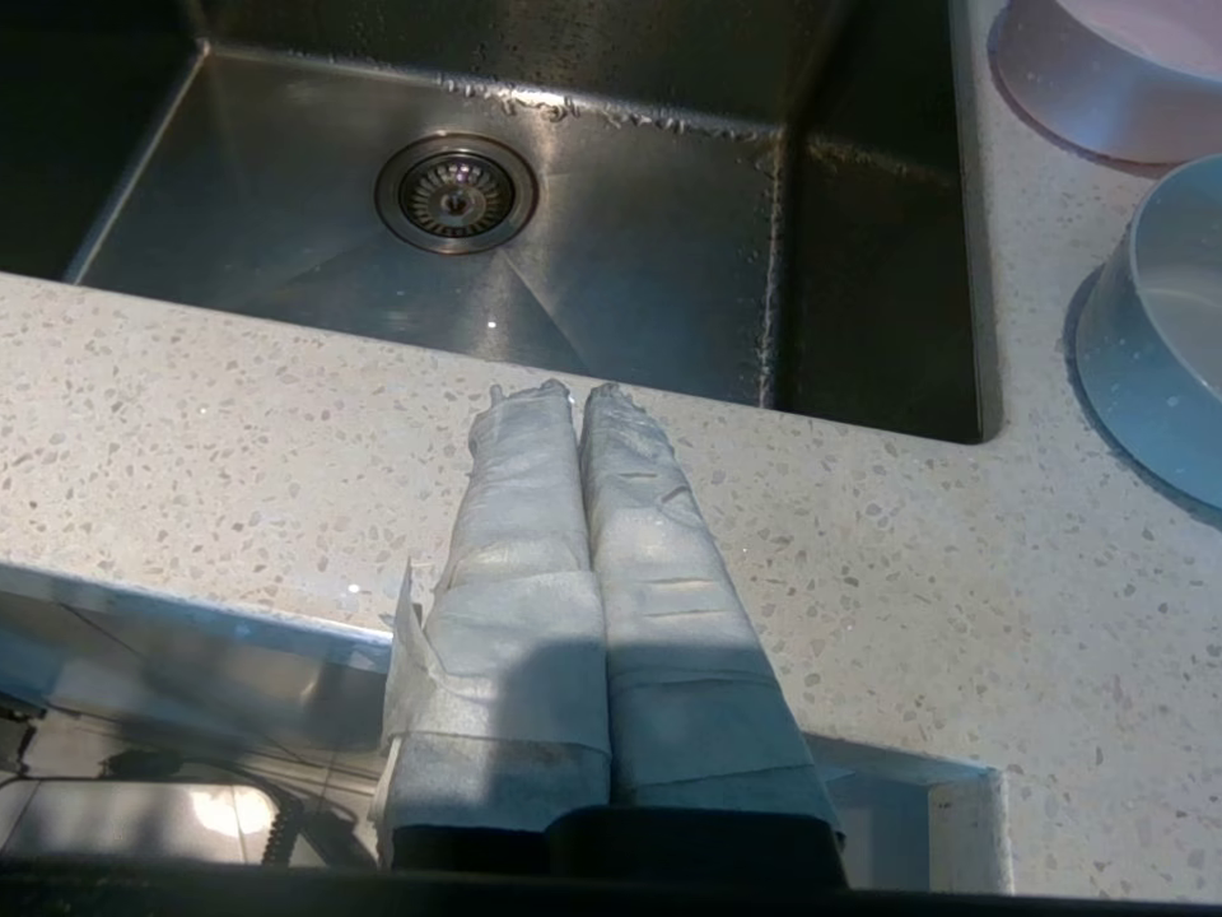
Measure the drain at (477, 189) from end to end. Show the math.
Physical size ≈ 11.7 cm
Edge pixels: (377, 207), (534, 180)
Apparent size = √((534 - 377)² + (207 - 180)²) = 159 px
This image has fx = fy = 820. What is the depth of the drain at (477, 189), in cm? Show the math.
Distance from the camera = focal length · physical size / apparent size = 820 · 11.7 / 159 = 60.3 cm
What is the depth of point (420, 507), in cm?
24.5
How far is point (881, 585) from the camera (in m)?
0.233
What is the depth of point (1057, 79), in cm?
30.3
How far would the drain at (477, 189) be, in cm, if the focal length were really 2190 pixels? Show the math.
Distance from the camera = focal length · physical size / apparent size = 2190 · 11.7 / 159 = 161.2 cm
